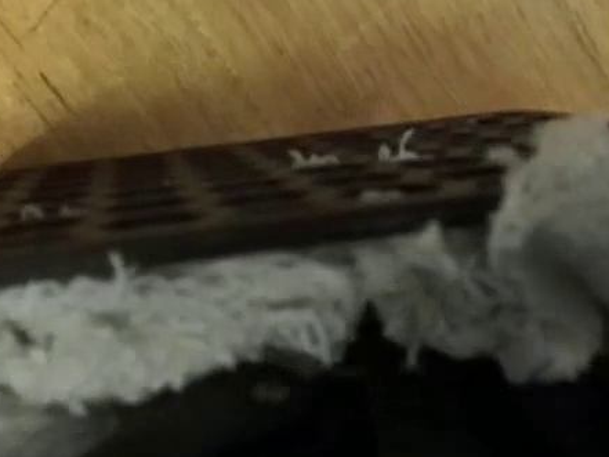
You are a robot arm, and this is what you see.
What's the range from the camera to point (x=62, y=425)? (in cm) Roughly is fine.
12 centimetres

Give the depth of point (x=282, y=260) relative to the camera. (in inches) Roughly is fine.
5 inches

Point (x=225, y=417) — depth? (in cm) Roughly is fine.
11 centimetres

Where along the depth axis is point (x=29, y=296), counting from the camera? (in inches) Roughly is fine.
5 inches

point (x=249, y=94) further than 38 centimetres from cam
no

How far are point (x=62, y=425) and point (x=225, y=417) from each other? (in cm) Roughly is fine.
2 centimetres

